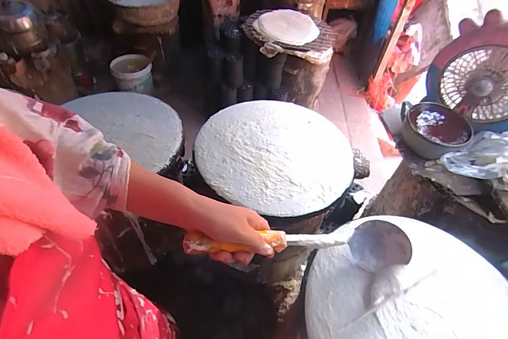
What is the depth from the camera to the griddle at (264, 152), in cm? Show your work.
Edge pixels: (193, 156), (353, 156)
Physical size across the view ≈ 39.4 cm
Size in pixels = 353 - 193 = 160 px
Focal length ≈ 300 px
Depth = focal length × physical size / size in pixels = 300 × 39.4 / 160 = 73.9 cm
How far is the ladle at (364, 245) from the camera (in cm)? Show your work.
Edge pixels: (182, 245), (412, 245)
Physical size across the view ≈ 34.6 cm
Size in pixels = 412 - 182 = 230 px
Depth = focal length × physical size / size in pixels = 300 × 34.6 / 230 = 45.1 cm
